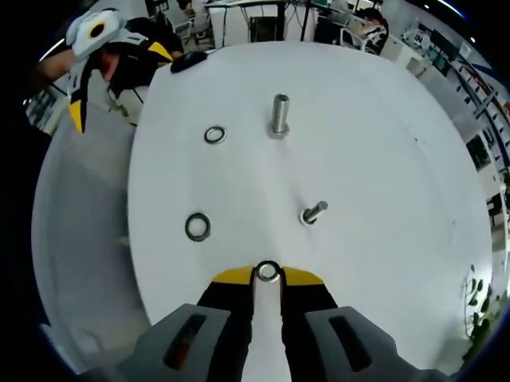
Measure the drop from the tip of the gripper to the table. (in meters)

The drop is 0.055 m.

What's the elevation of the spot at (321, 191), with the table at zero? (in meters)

It's 0.000 m up.

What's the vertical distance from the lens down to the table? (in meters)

It's 0.193 m up.

